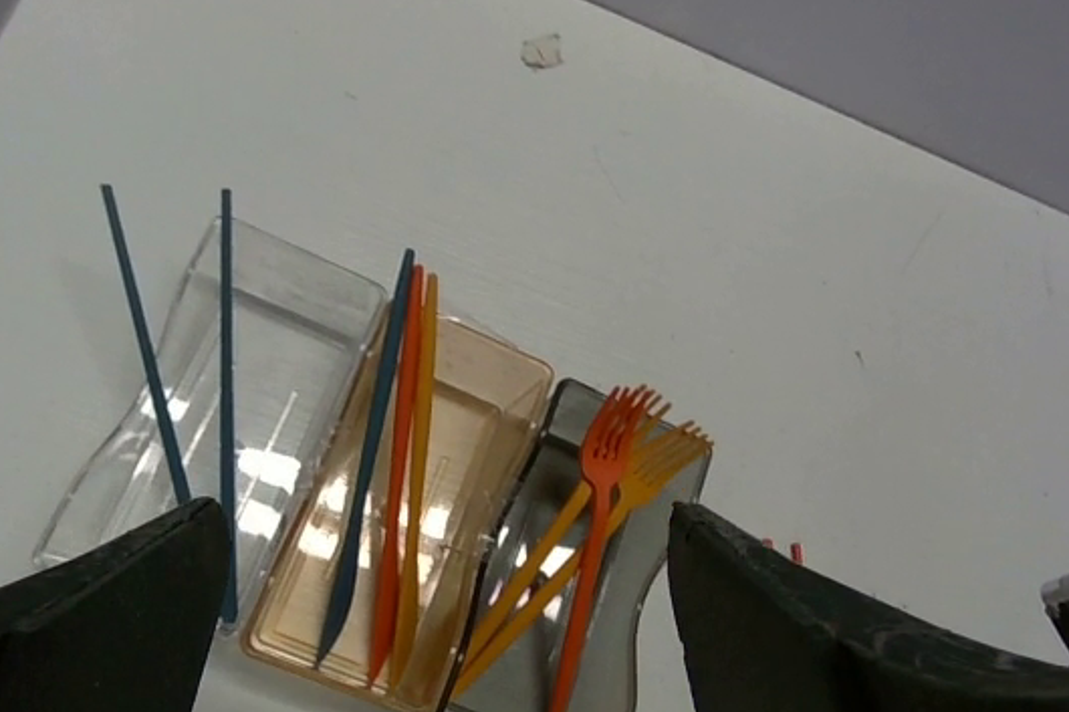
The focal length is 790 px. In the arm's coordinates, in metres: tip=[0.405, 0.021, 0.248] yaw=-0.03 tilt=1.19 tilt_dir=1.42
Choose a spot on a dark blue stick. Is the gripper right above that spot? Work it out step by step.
Dark blue stick: pixel (347, 565)
Where the gripper would land: (323, 604)
Offset right in the picture ≈ 0.009 m
Offset up in the picture ≈ 0.017 m
Picture right, in the arm's axes = (cos(yaw), sin(yaw)) = (cos(-0.03), sin(-0.03)) = (1.000, -0.030)
Picture up, in the arm's axes = (-sin(yaw), cos(yaw)) = (0.030, 1.000)
Move = offset right × picture right + offset up × picture up = 0.009 × (1.000, -0.030) + 0.017 × (0.030, 1.000) = (0.010, 0.017) m
New position = tip + move = (0.405, 0.021) + (0.010, 0.017) = (0.415, 0.038) m
Distance to move = √(0.010² + 0.017²) = 0.01972 m
Lined up (within 0.02 m)? 0.01972 < 0.02, so yes
